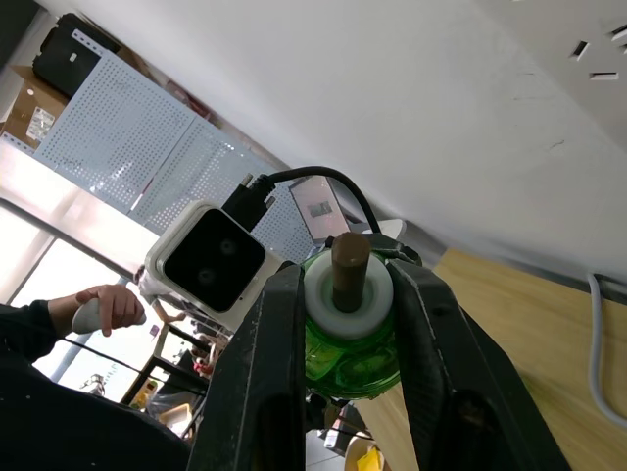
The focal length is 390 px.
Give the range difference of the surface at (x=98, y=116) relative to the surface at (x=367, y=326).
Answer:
37.0 in.
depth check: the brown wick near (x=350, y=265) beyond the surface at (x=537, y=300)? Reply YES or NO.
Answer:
NO.
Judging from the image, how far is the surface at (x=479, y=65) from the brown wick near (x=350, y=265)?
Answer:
8.1 in.
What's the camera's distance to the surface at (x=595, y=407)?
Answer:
12.5 in.
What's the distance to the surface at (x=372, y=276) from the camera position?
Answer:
3.7 in.
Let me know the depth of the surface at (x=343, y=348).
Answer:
3.7 in.
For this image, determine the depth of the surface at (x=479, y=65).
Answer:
9.0 in.
